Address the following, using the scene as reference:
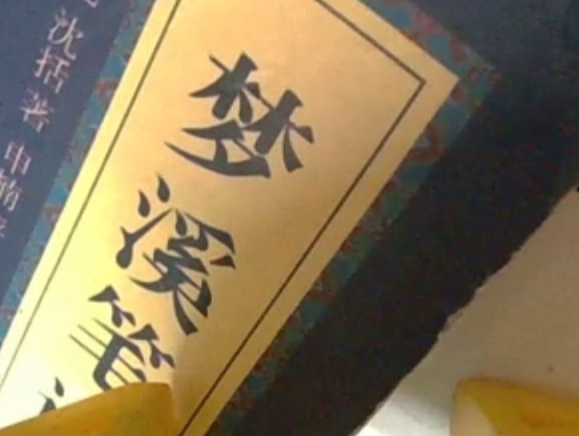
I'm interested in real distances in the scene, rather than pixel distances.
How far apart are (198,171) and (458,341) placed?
3.5 cm

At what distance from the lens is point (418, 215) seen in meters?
0.074

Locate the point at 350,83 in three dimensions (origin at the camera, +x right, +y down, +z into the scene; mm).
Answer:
(6, -13, 72)

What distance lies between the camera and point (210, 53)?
7.8 centimetres

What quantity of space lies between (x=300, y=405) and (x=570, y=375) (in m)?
0.029

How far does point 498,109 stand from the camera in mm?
67

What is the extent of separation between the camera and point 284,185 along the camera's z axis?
0.262 ft

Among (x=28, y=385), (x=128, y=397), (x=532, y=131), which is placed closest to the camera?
(x=532, y=131)

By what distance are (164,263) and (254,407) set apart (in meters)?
0.019

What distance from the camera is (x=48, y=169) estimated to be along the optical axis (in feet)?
0.313

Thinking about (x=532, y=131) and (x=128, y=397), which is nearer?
(x=532, y=131)

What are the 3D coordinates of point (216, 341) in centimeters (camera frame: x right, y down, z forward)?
(-0.8, 1.4, 9.2)

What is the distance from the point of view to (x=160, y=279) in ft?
0.305

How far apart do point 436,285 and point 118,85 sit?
1.57 inches

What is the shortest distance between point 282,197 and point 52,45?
0.033 m

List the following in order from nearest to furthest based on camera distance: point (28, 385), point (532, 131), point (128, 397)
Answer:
point (532, 131)
point (128, 397)
point (28, 385)

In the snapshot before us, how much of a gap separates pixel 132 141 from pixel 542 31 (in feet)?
0.150

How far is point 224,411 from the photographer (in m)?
0.095

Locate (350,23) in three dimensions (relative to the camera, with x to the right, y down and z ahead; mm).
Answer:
(6, -18, 70)

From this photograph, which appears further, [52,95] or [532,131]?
[52,95]

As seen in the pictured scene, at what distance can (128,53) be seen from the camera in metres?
0.083

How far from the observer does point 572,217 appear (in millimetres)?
79

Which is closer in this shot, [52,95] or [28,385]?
[52,95]
